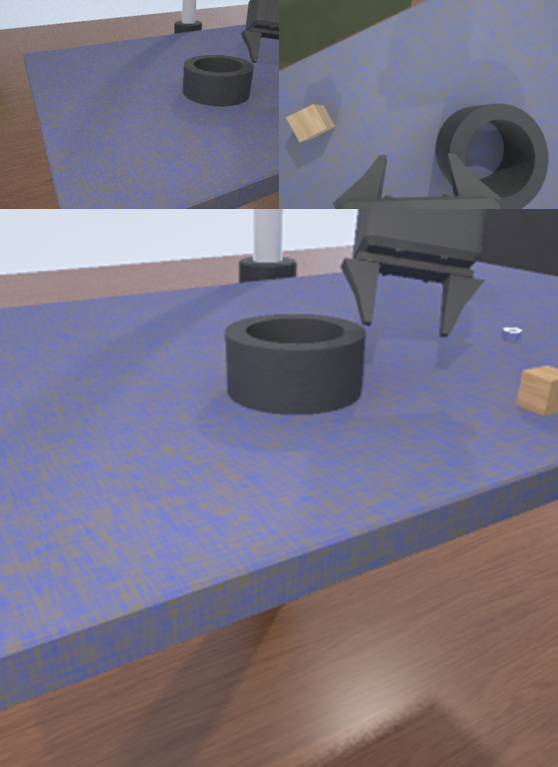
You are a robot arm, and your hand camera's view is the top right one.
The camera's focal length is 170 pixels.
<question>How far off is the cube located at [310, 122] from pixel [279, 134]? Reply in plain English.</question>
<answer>Pixel [279, 134] and the cube located at [310, 122] sit about 5.1 centimeters from each other.</answer>
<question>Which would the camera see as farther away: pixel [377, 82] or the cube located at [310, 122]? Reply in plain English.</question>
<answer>Seen from the camera, of pixel [377, 82] and the cube located at [310, 122] the further one is pixel [377, 82].</answer>
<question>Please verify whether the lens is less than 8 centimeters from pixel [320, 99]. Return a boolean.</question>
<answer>false</answer>
